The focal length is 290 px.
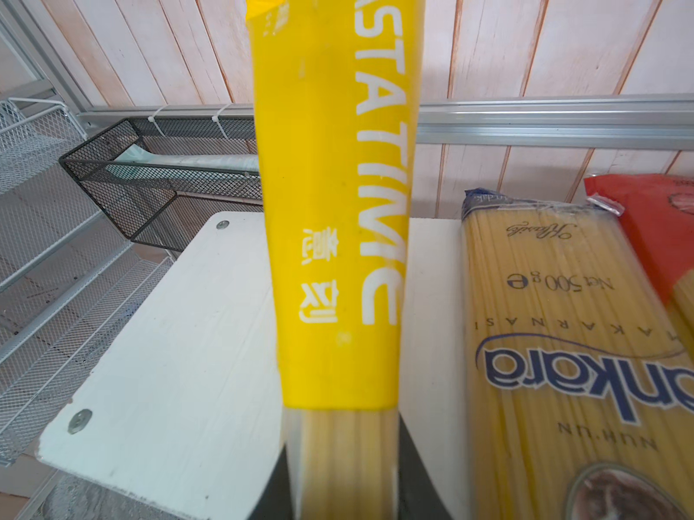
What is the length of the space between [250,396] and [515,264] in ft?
0.52

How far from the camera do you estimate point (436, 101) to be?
305mm

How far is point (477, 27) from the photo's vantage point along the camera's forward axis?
262 millimetres

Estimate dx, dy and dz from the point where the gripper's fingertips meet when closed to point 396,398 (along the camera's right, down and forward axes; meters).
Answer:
(0.015, -0.018, -0.026)

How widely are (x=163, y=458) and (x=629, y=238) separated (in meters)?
0.27

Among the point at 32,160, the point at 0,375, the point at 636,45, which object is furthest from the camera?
the point at 0,375

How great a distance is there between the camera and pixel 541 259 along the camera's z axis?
0.522 ft

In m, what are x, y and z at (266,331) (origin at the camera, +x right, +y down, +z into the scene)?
(-0.051, 0.042, 0.182)

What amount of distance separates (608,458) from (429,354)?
2.91 inches

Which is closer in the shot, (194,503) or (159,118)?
(194,503)

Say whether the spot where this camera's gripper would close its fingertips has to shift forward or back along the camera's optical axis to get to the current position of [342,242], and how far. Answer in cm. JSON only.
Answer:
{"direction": "back", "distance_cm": 2.6}

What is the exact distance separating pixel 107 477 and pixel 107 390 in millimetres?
48

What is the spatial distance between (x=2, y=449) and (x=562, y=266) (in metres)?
0.61

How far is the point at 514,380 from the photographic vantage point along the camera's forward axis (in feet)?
0.41

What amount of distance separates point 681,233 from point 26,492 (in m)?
0.88

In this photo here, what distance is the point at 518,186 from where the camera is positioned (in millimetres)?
346

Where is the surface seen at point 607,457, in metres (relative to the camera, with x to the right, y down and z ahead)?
(0.088, 0.062, 0.102)

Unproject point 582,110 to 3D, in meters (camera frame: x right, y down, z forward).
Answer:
(0.197, -0.117, 0.246)

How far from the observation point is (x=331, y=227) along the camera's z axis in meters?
0.07

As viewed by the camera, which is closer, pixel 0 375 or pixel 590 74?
pixel 590 74

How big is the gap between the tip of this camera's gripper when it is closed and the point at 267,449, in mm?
67

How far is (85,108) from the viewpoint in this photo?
0.46 metres

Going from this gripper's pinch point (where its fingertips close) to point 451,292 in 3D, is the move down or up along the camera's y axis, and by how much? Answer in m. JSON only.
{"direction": "up", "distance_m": 0.030}

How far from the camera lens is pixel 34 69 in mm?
410

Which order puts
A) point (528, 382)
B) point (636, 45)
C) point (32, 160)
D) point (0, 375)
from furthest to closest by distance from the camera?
point (0, 375) → point (32, 160) → point (636, 45) → point (528, 382)

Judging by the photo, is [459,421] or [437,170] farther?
[437,170]

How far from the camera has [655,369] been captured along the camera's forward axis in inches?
4.59
